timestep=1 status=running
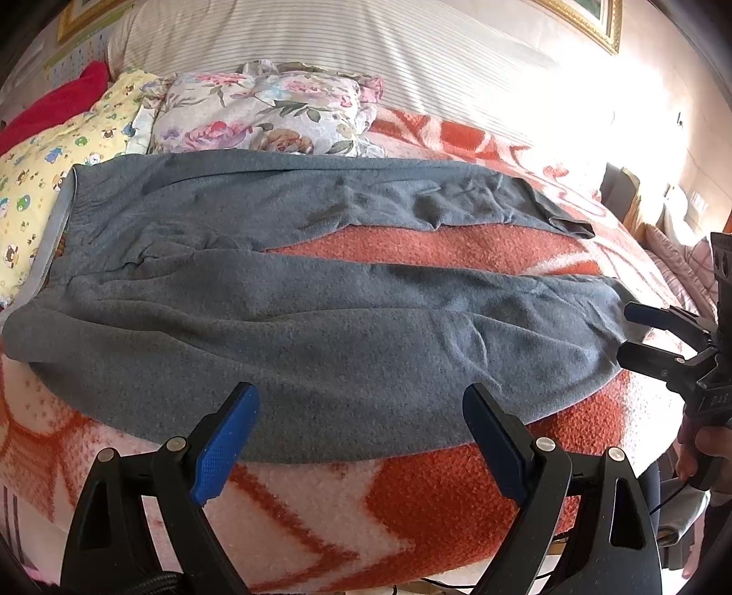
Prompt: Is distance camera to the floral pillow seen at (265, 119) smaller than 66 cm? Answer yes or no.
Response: Yes.

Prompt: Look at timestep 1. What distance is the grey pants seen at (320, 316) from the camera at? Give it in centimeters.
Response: 21.3 cm.

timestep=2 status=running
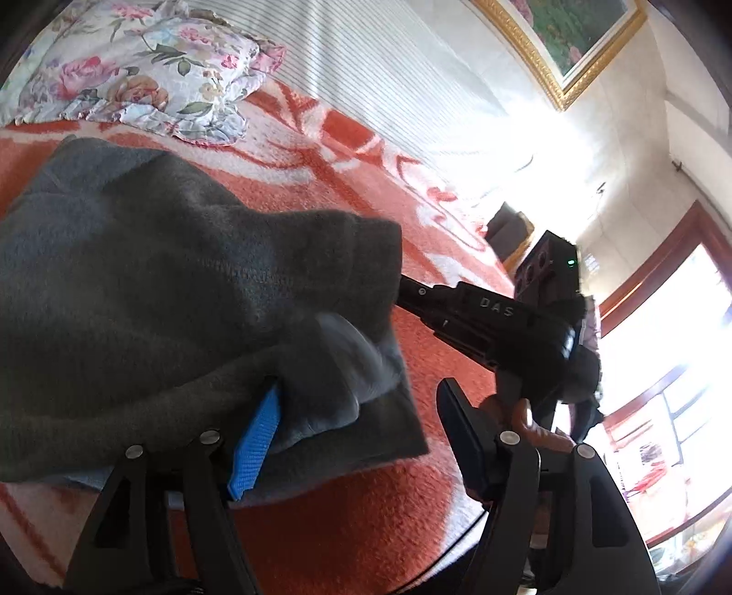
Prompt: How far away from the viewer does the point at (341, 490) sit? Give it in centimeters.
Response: 16.0 cm.

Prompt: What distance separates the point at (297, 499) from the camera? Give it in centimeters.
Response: 14.6 cm.

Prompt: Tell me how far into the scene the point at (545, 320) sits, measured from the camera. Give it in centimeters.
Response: 14.0 cm.

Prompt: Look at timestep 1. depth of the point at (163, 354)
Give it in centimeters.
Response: 16.9 cm.

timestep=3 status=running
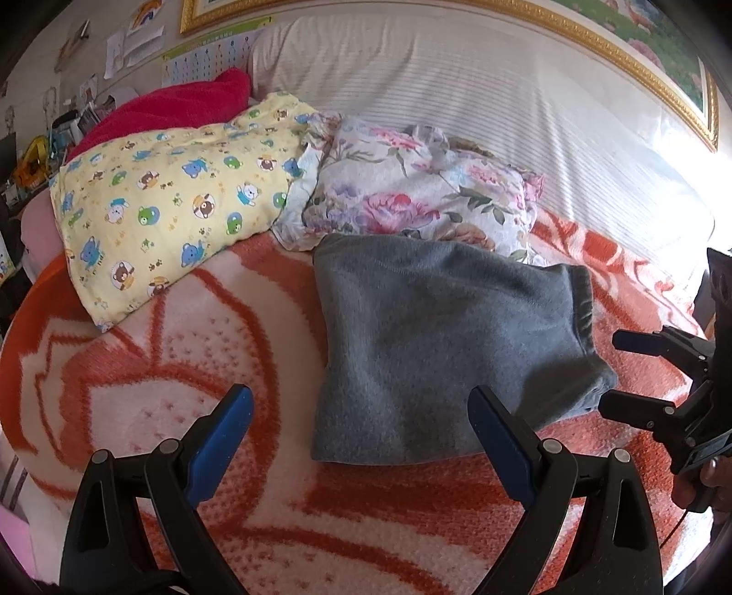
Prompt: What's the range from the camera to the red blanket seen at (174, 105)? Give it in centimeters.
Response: 34.6 cm.

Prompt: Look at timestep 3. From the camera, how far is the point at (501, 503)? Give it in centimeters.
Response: 17.1 cm.

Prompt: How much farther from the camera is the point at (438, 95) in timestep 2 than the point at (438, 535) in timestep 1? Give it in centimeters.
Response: 35.5 cm.

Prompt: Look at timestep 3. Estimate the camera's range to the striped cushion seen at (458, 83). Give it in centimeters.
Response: 37.3 cm.

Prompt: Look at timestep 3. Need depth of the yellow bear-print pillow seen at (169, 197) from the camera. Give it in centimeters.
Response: 25.2 cm.

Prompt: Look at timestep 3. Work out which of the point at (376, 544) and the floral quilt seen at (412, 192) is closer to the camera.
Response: The point at (376, 544).

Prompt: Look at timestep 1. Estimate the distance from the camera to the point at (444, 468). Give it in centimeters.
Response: 17.5 cm.

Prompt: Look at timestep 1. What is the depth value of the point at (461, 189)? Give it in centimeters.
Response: 40.4 cm.

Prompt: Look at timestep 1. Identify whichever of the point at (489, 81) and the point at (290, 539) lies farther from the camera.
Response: The point at (489, 81).

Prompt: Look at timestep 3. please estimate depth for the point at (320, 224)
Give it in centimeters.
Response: 39.8 cm.

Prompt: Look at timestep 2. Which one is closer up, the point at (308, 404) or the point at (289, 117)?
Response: The point at (308, 404).

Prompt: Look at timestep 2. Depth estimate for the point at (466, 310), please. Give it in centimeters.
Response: 16.0 cm.

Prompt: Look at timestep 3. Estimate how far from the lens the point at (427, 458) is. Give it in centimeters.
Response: 17.2 cm.

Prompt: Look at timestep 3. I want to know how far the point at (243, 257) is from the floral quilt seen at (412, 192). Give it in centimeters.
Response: 25.3 cm.

